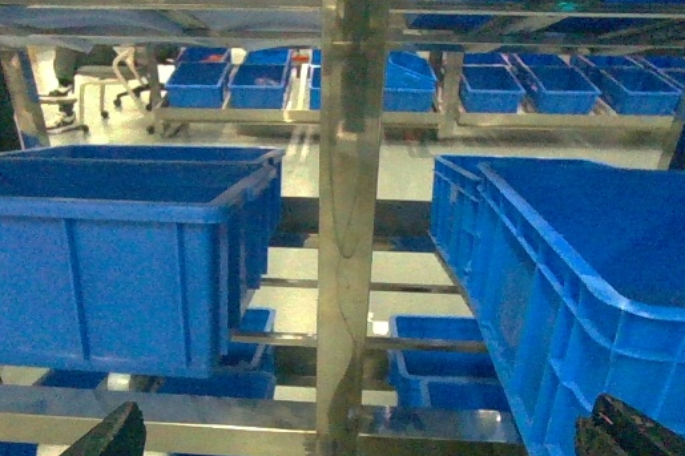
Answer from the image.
- What is the distance that the fingertips are from the crate near (x=599, y=286)?
- ~10.5 in
